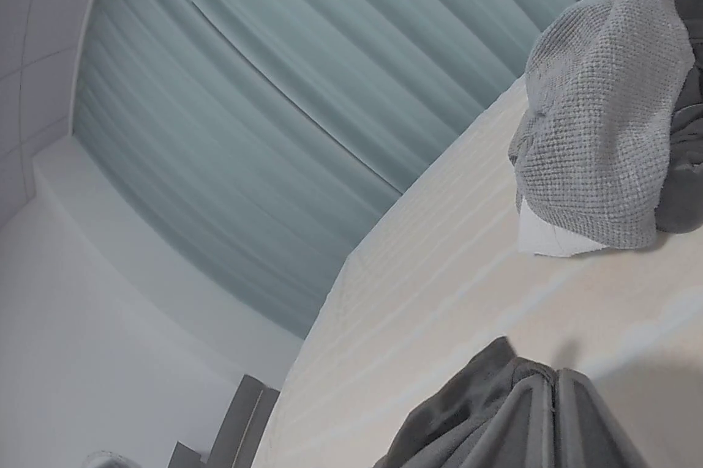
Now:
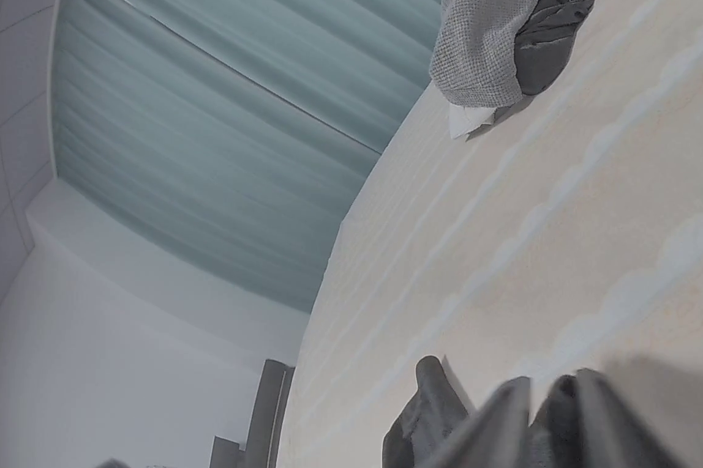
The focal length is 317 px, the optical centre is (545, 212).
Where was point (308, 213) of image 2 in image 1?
[316, 237]
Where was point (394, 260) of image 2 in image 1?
[417, 382]
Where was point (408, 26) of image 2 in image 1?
[451, 65]
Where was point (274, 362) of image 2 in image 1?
[253, 379]
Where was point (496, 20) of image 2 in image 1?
[633, 114]
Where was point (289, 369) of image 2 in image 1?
[269, 389]
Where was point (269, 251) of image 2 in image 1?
[268, 266]
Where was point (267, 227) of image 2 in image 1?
[271, 243]
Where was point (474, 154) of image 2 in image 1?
[555, 287]
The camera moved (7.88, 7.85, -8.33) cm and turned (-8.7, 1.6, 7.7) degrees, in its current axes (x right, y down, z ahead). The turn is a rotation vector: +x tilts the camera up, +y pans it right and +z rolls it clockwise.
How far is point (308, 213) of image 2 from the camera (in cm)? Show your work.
Match in image 1: (316, 237)
Lens distortion: too large to triangulate
Depth ≈ 162.5 cm
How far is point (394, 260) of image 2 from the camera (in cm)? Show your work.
Match in image 1: (417, 382)
Lens distortion: too large to triangulate
Depth ≈ 38.0 cm
